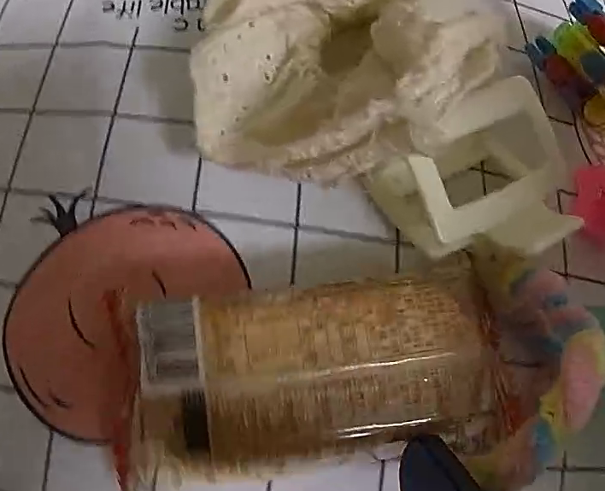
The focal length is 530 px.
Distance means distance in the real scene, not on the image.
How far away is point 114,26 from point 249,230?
3.56 inches

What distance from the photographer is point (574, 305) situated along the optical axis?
106 mm

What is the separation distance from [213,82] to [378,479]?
10.9 centimetres

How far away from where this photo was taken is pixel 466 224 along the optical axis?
124mm

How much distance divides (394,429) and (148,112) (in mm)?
114

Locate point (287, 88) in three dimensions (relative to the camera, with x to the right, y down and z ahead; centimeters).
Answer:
(-0.3, -4.0, 13.0)

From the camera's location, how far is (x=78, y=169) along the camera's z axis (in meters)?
0.144

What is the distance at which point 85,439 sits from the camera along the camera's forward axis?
119 mm

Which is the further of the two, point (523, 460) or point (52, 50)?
point (52, 50)

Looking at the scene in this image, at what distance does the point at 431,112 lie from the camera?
10.6 cm

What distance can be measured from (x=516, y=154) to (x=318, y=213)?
2.30 inches

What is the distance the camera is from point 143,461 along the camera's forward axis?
98mm

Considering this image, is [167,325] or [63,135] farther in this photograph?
[63,135]

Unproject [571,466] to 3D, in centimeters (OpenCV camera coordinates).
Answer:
(8.3, 6.1, 13.1)

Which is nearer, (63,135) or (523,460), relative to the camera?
(523,460)

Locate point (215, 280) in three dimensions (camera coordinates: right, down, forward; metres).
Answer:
(-0.023, 0.009, 0.137)

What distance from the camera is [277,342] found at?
0.357 feet

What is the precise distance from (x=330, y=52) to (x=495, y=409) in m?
0.095

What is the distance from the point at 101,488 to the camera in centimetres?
11.5

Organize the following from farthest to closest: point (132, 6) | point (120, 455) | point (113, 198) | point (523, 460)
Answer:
point (132, 6), point (113, 198), point (120, 455), point (523, 460)

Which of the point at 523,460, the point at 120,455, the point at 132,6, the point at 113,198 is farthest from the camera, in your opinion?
the point at 132,6

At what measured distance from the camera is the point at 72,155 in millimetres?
145

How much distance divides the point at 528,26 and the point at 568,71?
0.133 ft
